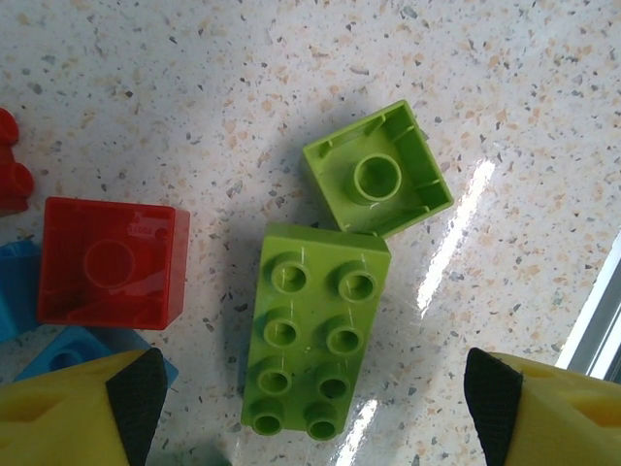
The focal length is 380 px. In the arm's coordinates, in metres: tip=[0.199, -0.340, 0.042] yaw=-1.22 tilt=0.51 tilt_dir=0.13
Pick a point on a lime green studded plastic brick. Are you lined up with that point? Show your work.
Lime green studded plastic brick: pixel (322, 277)
Where the gripper would land: (312, 361)
Error right in the picture ≈ 0.002 m
Error up in the picture ≈ 0.023 m
Picture right, in the arm's axes = (cos(yaw), sin(yaw)) = (cos(-1.22), sin(-1.22)) = (0.344, -0.939)
Picture up, in the arm's axes = (-sin(yaw), cos(yaw)) = (0.939, 0.344)
Move = error right × picture right + error up × picture up = 0.002 × (0.344, -0.939) + 0.023 × (0.939, 0.344) = (0.022, 0.006) m
Target = tip + move = (0.199, -0.340) + (0.022, 0.006) = (0.221, -0.334) m
Length of the move = √(0.022² + 0.006²) = 0.023 m
Lined up (within 0.02 m)? 0.023 ≥ 0.02, so no
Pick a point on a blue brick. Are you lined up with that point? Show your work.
Blue brick: pixel (20, 256)
Where the gripper would land: (312, 361)
Error right in the picture ≈ -0.075 m
Error up in the picture ≈ 0.027 m
Picture right, in the arm's axes = (cos(yaw), sin(yaw)) = (cos(-1.22), sin(-1.22)) = (0.344, -0.939)
Picture up, in the arm's axes = (-sin(yaw), cos(yaw)) = (0.939, 0.344)
Move = error right × picture right + error up × picture up = -0.075 × (0.344, -0.939) + 0.027 × (0.939, 0.344) = (0.000, 0.080) m
Target = tip + move = (0.199, -0.340) + (0.000, 0.080) = (0.199, -0.260) m
Length of the move = √(0.000² + 0.080²) = 0.080 m
Lined up (within 0.02 m)? 0.080 ≥ 0.02, so no
